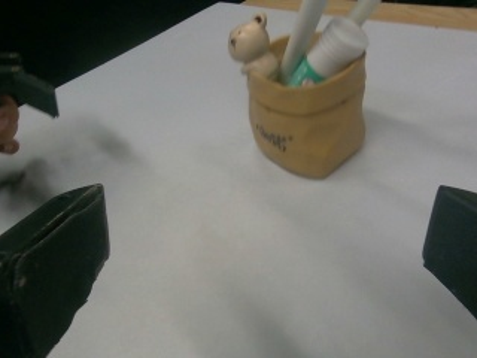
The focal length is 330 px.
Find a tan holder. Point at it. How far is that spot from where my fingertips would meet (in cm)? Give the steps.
Where the fingertips would meet: pixel (257, 197), depth ≈ 11.2 cm
Tan holder: pixel (306, 118), depth ≈ 19.6 cm
Forward = object depth - fingertip depth = 19.6 - 11.2 = 8.4 cm
Right of the fingertips ≈ 3.6 cm
Down from the fingertips ≈ -4.3 cm
Straight-line distance = sqrt(forward^2 + right^2 + down^2) = sqrt(8.4^2 + 3.6^2 + (-4.3)^2) = 10.1 cm
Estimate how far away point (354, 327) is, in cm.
15.9
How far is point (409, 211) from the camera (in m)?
0.196
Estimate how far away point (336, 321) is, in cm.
16.3
